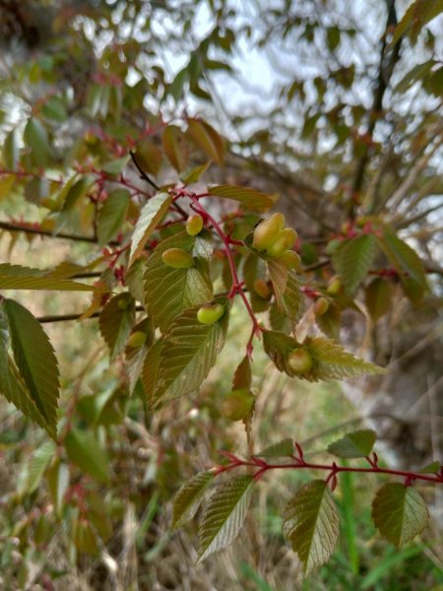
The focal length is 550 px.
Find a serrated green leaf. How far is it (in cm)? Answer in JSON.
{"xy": [177, 281], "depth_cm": 13.0}
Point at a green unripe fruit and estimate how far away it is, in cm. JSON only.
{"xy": [268, 231], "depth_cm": 12.4}
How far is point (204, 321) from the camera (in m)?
0.123
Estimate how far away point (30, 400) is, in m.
0.124
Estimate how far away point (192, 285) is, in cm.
12.9
